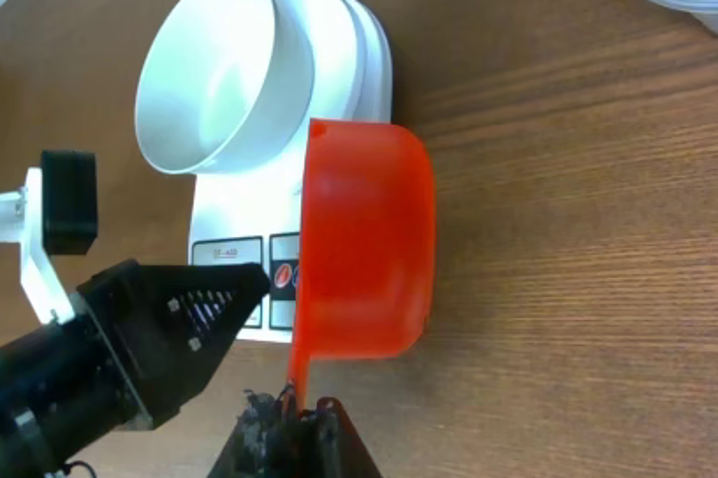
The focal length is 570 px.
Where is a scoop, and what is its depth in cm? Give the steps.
Position in the image: (366, 266)
Opposite edges: (299, 262), (434, 272)
Apparent size = sqrt((434 - 299)^2 + (272 - 262)^2) = 135 px
Actual size ≈ 2.8 cm
Depth = focal length * actual size / apparent size = 570 * 2.8 / 135 = 11.8 cm
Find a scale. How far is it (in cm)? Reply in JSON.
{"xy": [245, 227], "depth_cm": 35.9}
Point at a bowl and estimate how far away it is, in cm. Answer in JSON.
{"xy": [226, 83], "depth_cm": 37.5}
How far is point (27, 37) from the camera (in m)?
0.783
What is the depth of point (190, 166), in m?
0.333
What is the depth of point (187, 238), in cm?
43.6
